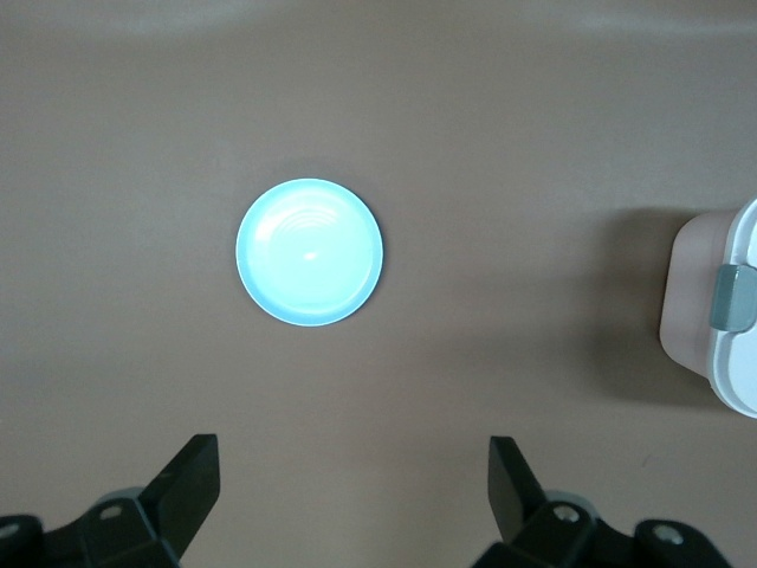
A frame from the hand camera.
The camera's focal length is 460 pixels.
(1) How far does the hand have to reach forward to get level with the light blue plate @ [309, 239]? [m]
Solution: That'd be 0.432 m.
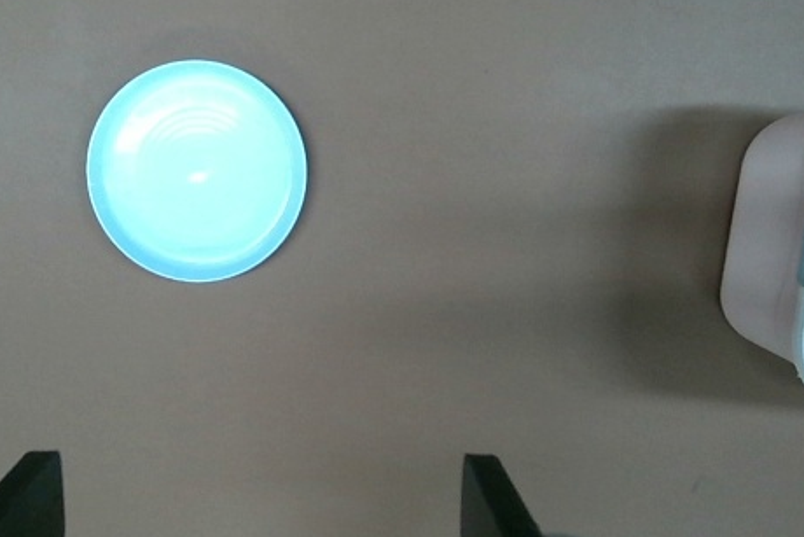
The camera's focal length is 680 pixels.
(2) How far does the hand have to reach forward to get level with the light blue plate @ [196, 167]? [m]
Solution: That'd be 0.424 m.
